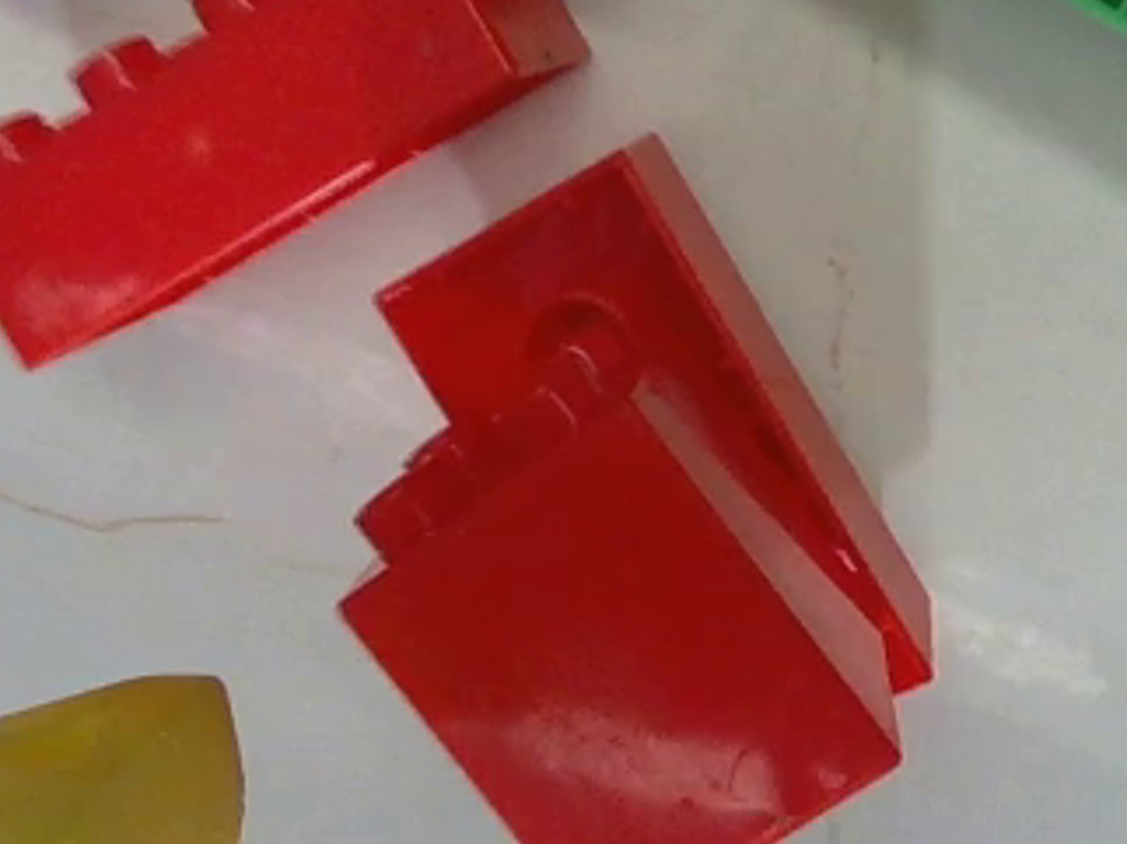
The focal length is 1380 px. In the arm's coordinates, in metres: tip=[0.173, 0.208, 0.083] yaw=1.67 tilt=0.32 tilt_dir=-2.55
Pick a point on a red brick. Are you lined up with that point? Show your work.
Red brick: at (628, 656)
Going straight down, the gripper lands at: (725, 631)
Offset right in the picture ≈ -0.008 m
Offset up in the picture ≈ -0.003 m
Picture right, in the arm's axes = (cos(yaw), sin(yaw)) = (cos(1.67), sin(1.67)) = (-0.099, 0.995)
Picture up, in the arm's axes = (-sin(yaw), cos(yaw)) = (-0.995, -0.099)
Move = offset right · picture right + offset up · picture up = -0.008 · (-0.099, 0.995) + (-0.003) · (-0.995, -0.099) = (0.004, -0.008) m
Goal = tip + move = (0.173, 0.208) + (0.004, -0.008) = (0.177, 0.200) m
Distance to move = √(0.004² + (-0.008)²) = 0.009 m
Lined up (within 0.02 m)? 0.009 < 0.02, so yes
